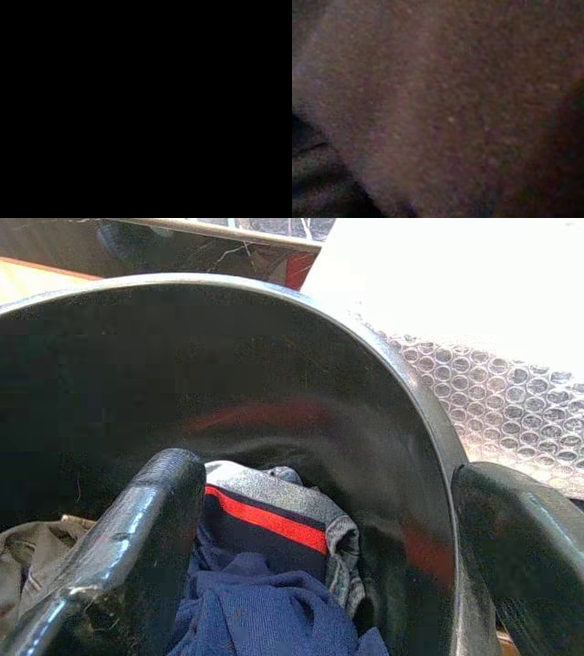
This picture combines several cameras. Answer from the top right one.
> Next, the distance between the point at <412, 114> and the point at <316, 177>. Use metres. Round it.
~0.03 metres
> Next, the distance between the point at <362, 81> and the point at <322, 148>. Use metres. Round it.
~0.02 metres
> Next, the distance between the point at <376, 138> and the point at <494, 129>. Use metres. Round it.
~0.02 metres
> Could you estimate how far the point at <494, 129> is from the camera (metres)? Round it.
~0.06 metres
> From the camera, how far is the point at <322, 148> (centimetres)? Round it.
~9 centimetres
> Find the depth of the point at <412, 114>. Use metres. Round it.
~0.06 metres
